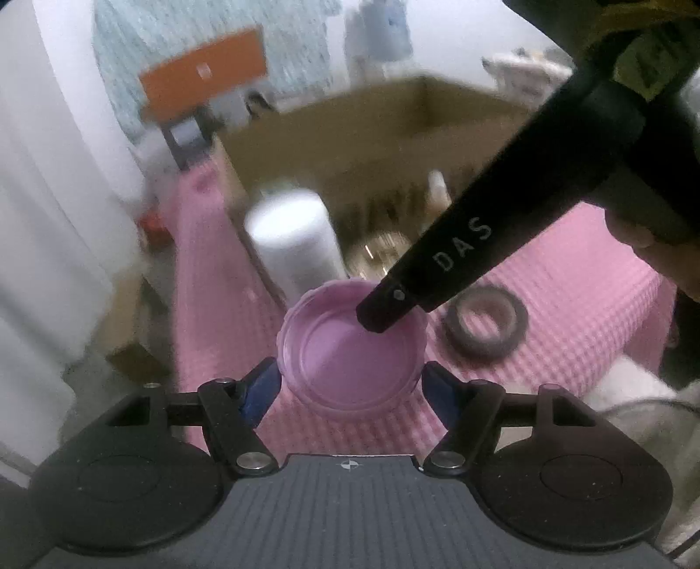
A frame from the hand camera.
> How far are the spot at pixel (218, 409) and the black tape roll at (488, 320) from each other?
Estimated: 20.9 cm.
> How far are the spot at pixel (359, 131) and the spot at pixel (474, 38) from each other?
Estimated: 206.8 cm.
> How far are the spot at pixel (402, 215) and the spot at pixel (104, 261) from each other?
Estimated: 147.2 cm.
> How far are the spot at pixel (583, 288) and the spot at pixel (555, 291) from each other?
Estimated: 2.9 cm.
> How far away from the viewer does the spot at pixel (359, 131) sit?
Around 41.2 cm.
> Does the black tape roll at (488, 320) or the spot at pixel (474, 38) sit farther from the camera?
The spot at pixel (474, 38), I'd say.
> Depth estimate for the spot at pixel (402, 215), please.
About 27.0 cm from the camera.
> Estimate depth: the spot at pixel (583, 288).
The depth is 23.4 cm.
